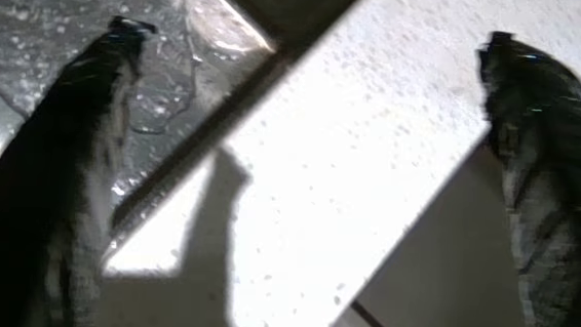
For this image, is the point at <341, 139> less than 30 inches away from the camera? Yes.
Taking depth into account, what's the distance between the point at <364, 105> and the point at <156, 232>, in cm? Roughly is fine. My estimate is 13 centimetres.
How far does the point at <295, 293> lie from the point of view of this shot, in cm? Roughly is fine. 33 centimetres from the camera.
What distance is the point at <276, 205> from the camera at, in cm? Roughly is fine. About 34 centimetres.
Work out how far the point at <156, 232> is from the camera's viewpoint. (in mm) Somewhere near 313 millimetres.
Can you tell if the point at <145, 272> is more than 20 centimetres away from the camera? Yes.
